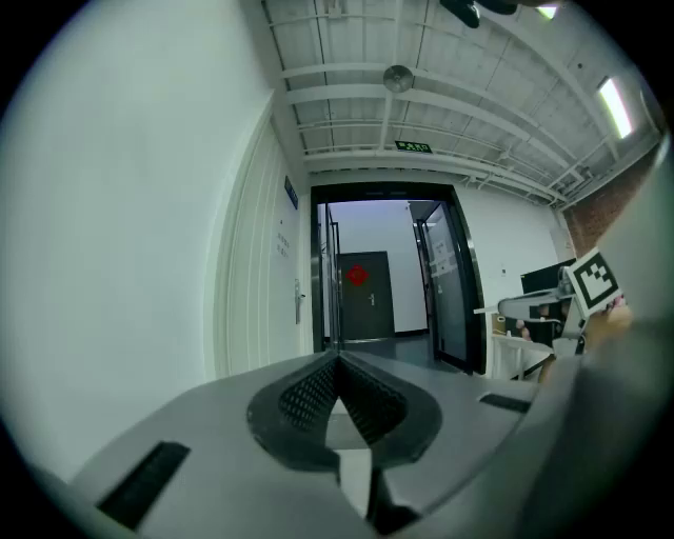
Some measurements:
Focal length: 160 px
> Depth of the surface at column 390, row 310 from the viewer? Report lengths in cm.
410.7 cm
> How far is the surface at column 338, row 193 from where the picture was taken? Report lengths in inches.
79.2 in
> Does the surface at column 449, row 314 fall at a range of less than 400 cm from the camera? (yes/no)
Yes
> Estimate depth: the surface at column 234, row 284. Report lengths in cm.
47.9 cm
